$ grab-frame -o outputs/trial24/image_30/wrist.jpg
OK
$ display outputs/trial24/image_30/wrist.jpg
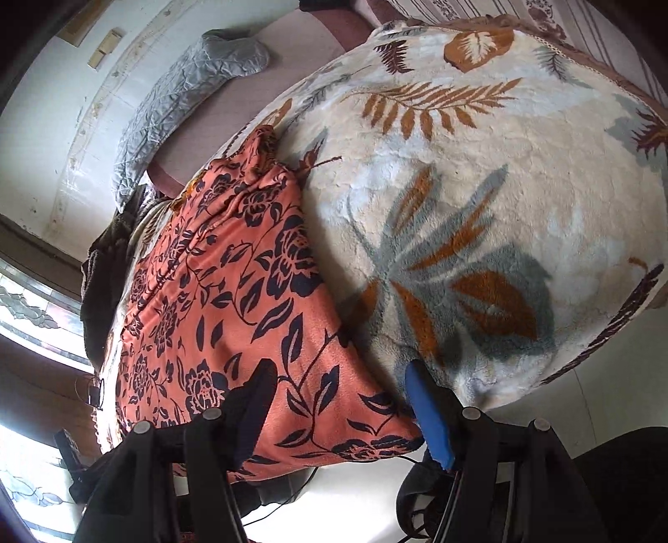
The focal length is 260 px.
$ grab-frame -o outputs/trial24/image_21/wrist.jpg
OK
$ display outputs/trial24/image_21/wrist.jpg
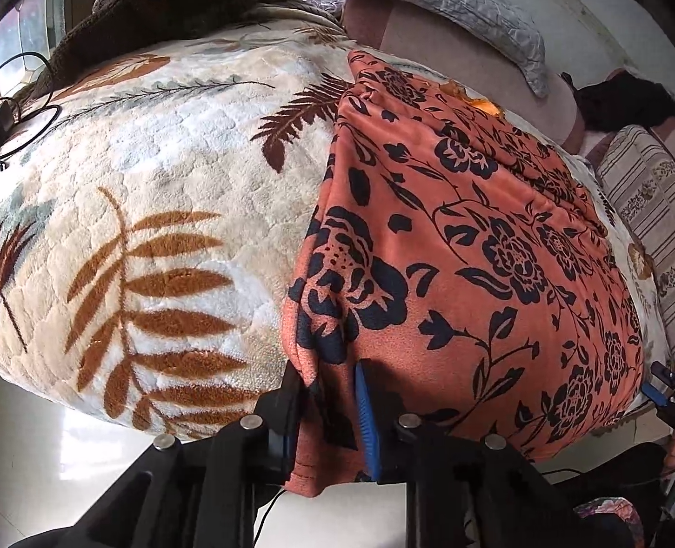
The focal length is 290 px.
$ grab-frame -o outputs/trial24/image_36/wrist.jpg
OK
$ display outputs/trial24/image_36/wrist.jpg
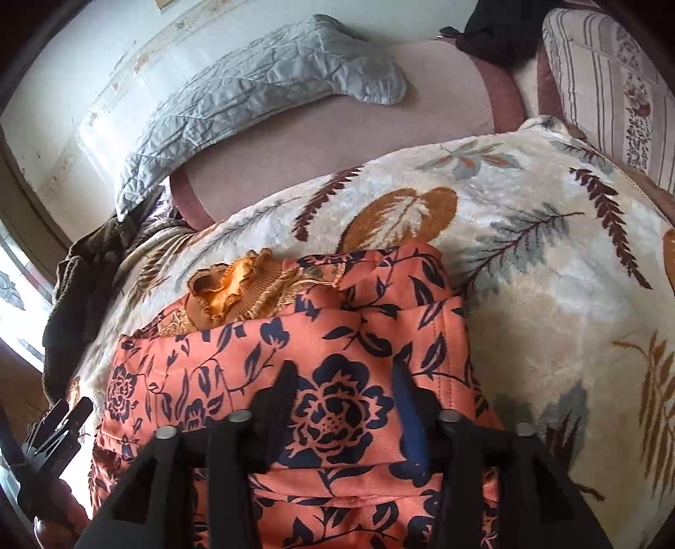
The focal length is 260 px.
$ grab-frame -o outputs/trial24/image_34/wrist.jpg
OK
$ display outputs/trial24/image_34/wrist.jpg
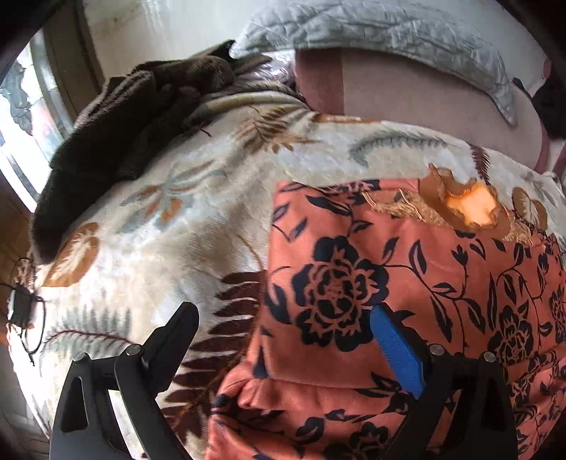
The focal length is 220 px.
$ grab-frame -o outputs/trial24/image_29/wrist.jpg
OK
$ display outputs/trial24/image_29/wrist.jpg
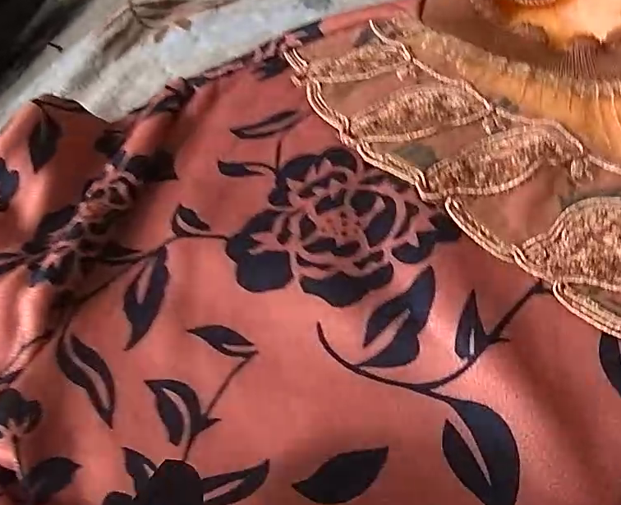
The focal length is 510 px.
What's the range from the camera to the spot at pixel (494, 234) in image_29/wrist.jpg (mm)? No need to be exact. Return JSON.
{"estimate_mm": 139}
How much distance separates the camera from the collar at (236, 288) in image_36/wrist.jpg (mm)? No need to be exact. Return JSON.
{"estimate_mm": 258}
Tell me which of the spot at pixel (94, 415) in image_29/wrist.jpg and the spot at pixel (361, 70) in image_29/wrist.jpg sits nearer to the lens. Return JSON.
{"estimate": "spot at pixel (94, 415) in image_29/wrist.jpg"}
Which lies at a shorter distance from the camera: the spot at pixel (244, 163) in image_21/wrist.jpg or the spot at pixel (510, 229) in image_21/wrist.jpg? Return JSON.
{"estimate": "spot at pixel (244, 163) in image_21/wrist.jpg"}
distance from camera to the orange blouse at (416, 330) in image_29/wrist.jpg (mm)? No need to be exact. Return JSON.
{"estimate_mm": 130}
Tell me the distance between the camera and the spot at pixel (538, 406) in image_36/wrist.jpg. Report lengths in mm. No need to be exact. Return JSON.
{"estimate_mm": 120}
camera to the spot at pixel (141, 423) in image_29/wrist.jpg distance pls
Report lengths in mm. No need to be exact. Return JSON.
{"estimate_mm": 140}
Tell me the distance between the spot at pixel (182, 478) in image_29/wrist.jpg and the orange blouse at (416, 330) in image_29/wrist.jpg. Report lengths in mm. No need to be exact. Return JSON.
{"estimate_mm": 70}
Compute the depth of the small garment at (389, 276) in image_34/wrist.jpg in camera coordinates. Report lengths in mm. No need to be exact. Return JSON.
{"estimate_mm": 140}
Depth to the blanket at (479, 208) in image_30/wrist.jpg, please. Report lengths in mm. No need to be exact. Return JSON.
{"estimate_mm": 120}
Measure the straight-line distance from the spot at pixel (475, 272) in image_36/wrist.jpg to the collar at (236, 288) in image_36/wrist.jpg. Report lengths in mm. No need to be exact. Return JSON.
{"estimate_mm": 233}
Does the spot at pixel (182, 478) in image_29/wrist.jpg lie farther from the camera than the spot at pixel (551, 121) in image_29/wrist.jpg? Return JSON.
{"estimate": false}
